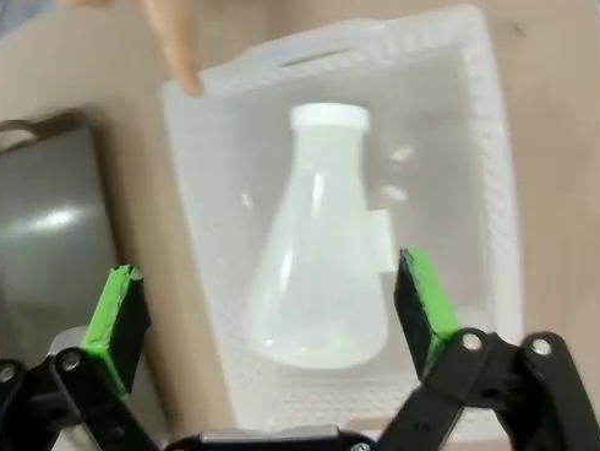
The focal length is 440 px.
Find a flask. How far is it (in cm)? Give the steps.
Pixel: (320, 255)
Edge pixels: (315, 104), (315, 368)
Apparent size = 368 - 104 = 264 px
Actual size: about 16.9 cm
Distance = focal length * actual size / apparent size = 440 * 16.9 / 264 = 28.2 cm
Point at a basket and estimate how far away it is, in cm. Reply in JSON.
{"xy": [440, 194], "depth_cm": 31.1}
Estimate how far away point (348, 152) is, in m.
0.283
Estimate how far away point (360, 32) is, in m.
0.249
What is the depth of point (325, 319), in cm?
26.5
